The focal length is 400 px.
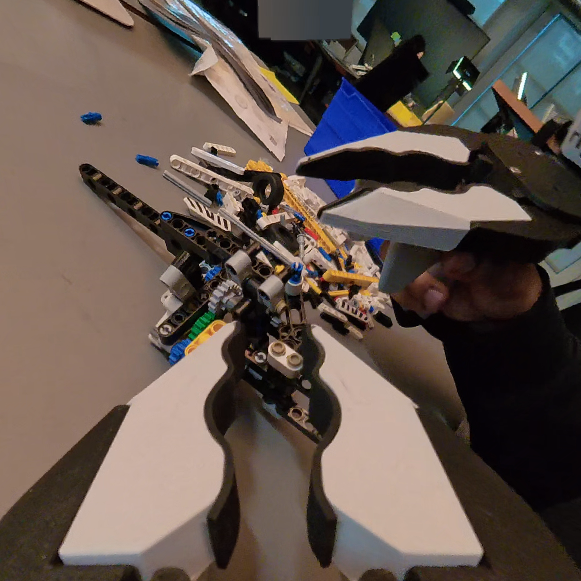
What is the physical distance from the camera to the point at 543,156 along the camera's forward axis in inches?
9.93

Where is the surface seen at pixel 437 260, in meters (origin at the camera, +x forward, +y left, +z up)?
(0.220, -0.077, 0.013)

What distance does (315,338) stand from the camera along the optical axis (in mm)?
122

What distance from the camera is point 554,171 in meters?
0.241

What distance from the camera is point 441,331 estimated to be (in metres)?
0.311

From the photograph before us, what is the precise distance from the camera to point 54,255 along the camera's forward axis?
190 millimetres

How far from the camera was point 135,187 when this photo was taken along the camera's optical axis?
0.276 metres

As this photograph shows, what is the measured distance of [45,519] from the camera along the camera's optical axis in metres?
0.061

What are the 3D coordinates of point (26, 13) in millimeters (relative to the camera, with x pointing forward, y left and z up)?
(340, 197, 200)

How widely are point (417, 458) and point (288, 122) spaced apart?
69.3 cm

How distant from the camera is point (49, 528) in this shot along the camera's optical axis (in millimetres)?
60

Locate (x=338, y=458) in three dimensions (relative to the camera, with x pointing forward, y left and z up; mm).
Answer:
(76, -10, -34)

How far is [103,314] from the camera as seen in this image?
0.184 metres
